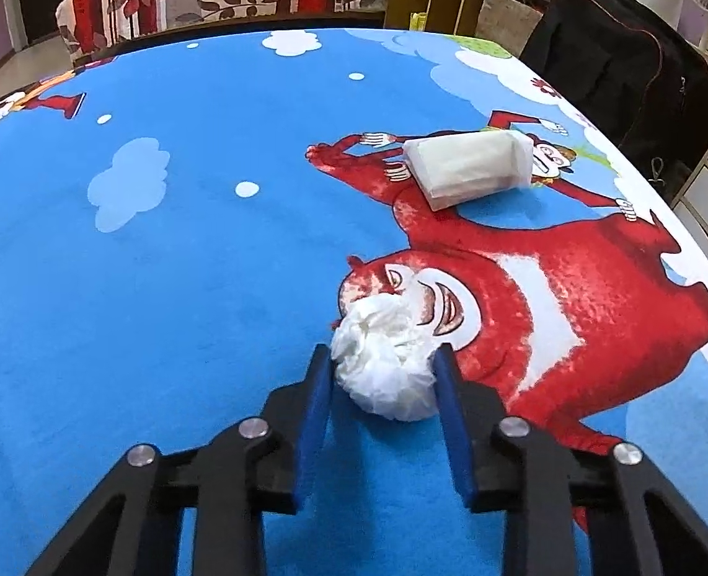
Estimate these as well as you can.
camera to the spot at column 157, row 318 distance pls
Report lengths in centimetres.
approx. 14.3 cm
camera to the spot at column 237, row 360 distance pls
Report lengths in centimetres.
approx. 13.7 cm
camera to the spot at column 208, row 143 distance pls
Report lengths in centimetres.
approx. 21.3 cm
camera to the spot at column 681, row 390 distance pls
Report lengths in centimetres.
approx. 13.5 cm
camera to the spot at column 165, row 262 distance pls
Report lengths in centimetres.
approx. 16.0 cm
camera to the spot at column 136, row 258 distance pls
Report lengths in centimetres.
approx. 15.9 cm
I need the actual distance from the spot at column 681, row 390 to the spot at column 136, row 258, not the on-screen one. Report lengths in centimetres.
approx. 27.6 cm
